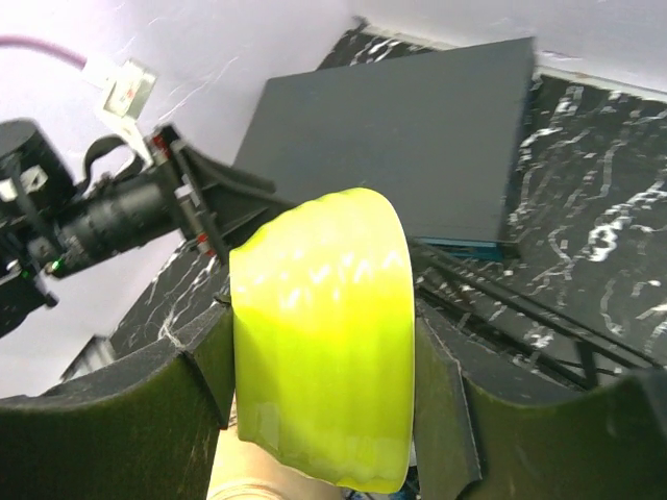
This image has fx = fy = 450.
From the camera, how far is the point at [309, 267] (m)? It's 0.124 metres away.
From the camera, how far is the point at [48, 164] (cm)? Approximately 32.0 centimetres.
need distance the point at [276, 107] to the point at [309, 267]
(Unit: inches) Around 26.6 inches.
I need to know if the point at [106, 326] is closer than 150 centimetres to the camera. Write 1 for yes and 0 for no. 1
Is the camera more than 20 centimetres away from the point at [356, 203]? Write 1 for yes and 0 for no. 0
